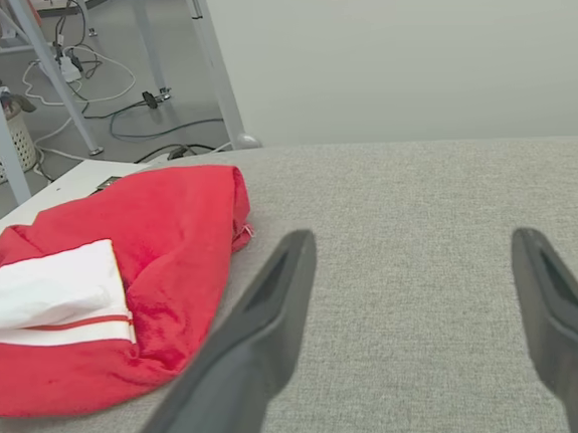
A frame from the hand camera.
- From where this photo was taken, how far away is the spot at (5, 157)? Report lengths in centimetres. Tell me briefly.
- Estimated at 111.3 centimeters.
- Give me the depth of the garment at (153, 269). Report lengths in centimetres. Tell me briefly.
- 30.5 centimeters.
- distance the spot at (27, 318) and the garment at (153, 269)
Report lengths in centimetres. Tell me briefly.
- Around 6.6 centimeters.
